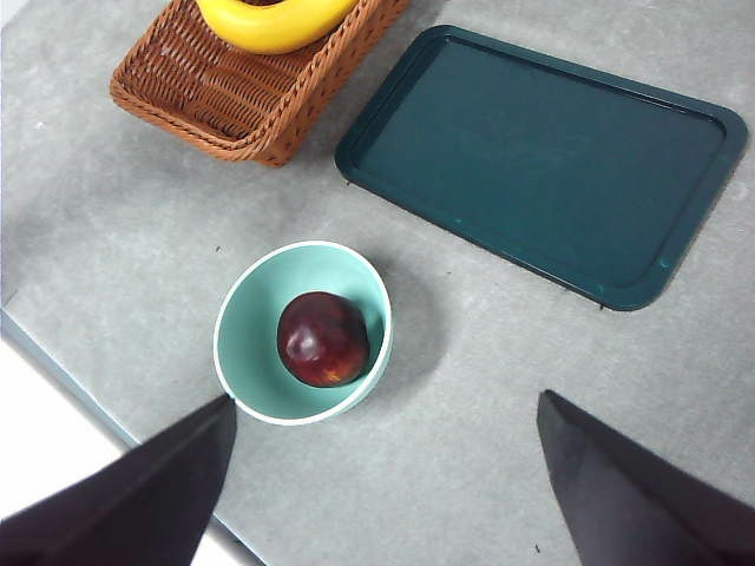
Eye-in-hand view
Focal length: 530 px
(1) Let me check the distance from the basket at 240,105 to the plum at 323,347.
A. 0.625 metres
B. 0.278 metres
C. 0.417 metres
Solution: B
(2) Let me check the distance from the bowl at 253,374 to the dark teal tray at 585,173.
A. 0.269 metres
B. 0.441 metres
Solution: A
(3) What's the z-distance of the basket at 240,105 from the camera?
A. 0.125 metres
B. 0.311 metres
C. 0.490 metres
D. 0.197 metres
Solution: C
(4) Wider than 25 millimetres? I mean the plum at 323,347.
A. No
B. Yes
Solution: B
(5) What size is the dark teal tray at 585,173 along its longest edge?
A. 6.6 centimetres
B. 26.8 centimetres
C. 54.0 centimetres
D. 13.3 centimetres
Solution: B
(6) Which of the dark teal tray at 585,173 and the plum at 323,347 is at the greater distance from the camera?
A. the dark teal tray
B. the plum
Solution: A
